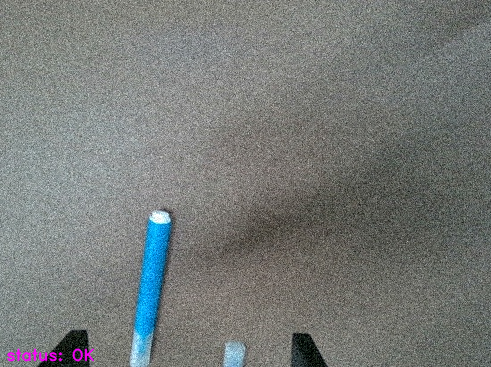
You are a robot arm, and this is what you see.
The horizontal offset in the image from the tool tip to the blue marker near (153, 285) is 3.6 centimetres to the left.
